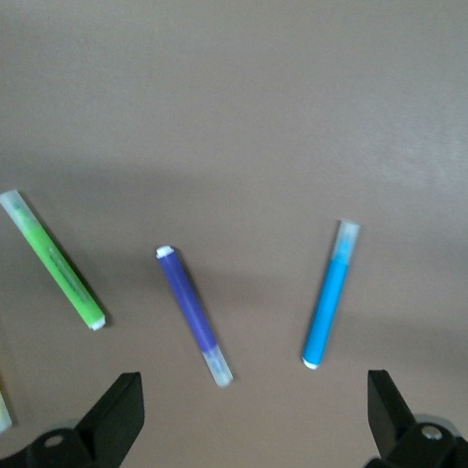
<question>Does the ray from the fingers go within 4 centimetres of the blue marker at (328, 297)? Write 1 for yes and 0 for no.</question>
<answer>0</answer>
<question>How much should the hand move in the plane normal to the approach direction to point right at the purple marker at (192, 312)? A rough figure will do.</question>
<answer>Left: 6 centimetres, then down: 2 centimetres</answer>
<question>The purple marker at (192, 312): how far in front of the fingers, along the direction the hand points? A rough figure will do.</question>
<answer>16 centimetres</answer>
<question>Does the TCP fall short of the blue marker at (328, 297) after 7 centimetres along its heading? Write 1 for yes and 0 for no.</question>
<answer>1</answer>
